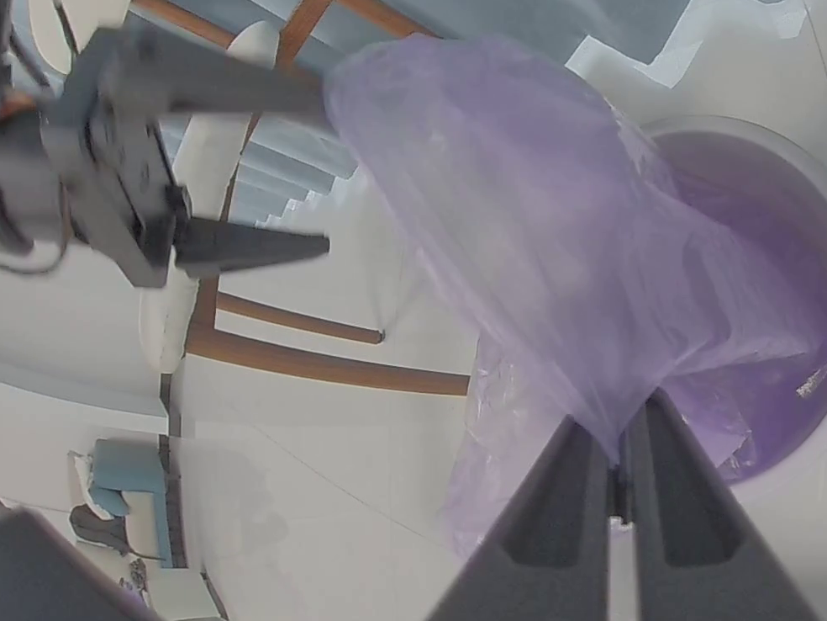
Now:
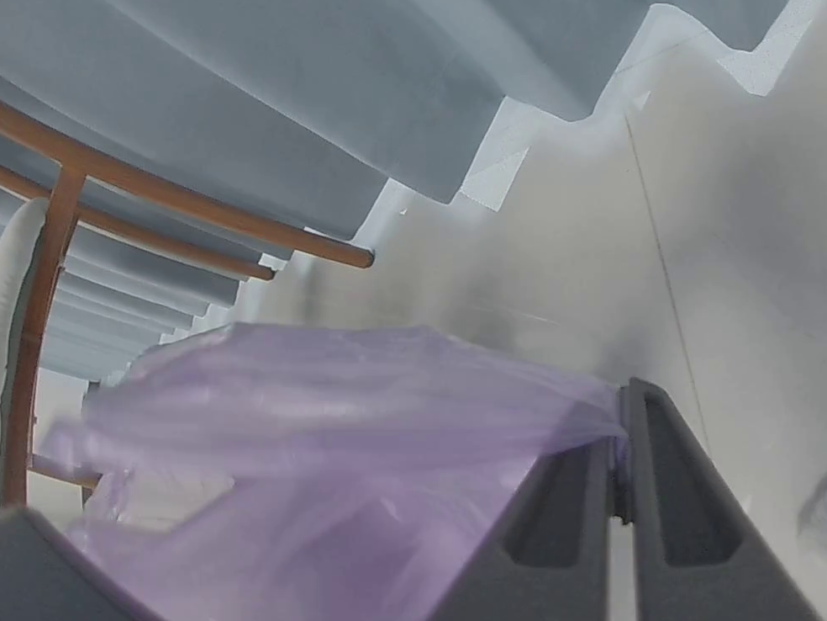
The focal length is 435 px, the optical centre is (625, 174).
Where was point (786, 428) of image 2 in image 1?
out of view
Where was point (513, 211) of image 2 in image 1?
[704, 73]
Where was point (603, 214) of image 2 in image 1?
[788, 76]
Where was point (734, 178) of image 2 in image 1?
out of view
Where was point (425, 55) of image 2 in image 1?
out of view
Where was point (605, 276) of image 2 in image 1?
[790, 121]
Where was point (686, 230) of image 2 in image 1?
out of view
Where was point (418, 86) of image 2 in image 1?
out of view
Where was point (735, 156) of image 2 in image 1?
out of view
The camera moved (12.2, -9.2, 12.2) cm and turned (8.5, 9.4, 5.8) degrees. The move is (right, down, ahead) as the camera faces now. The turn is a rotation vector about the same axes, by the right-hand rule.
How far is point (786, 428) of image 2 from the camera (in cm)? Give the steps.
Match in image 1: out of view, so can't triangulate
Depth ≈ 27.0 cm
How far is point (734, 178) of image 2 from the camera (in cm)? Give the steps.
Match in image 1: out of view, so can't triangulate
Depth ≈ 35.9 cm
